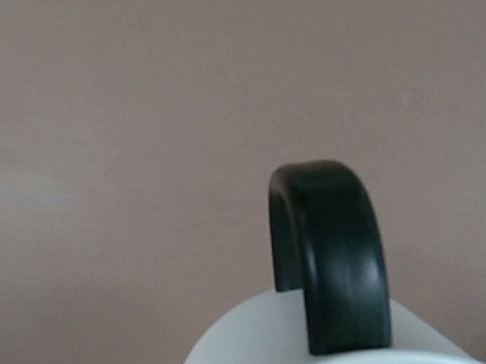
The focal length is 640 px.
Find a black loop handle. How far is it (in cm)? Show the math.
Position in the image: (328, 249)
Endpoints: (316, 162), (340, 353)
Apparent size = √((340 - 316)² + (353 - 162)²) = 193 px
Real size ≈ 4.0 cm
Depth = focal length × real size / apparent size = 640 × 4.0 / 193 = 13.3 cm
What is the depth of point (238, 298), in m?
0.445
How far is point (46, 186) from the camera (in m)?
0.455
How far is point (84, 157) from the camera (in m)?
0.451
